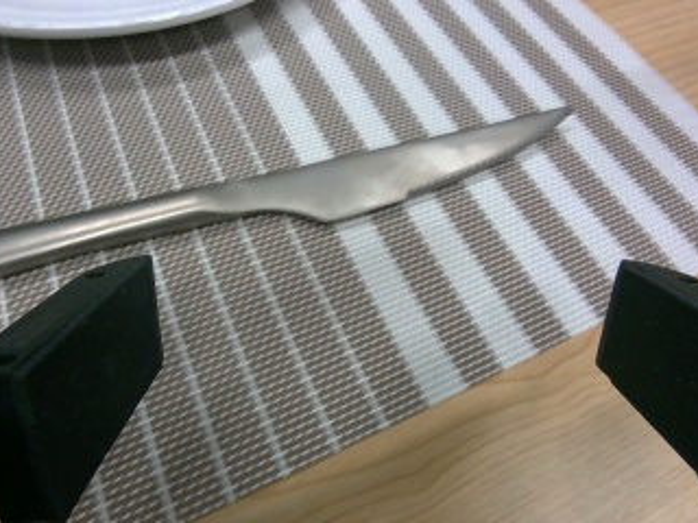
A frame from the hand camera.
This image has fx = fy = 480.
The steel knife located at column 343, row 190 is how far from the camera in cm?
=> 14.3
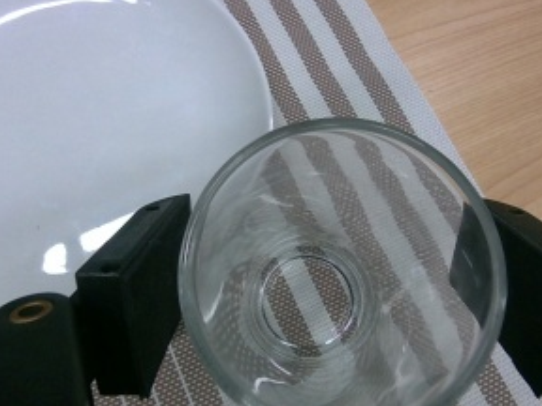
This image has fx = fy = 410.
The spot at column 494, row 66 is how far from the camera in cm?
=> 21.5
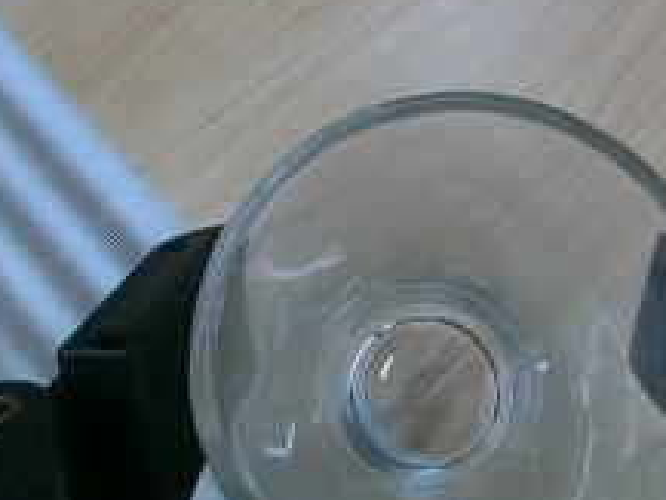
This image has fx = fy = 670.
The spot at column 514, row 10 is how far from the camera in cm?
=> 25.4
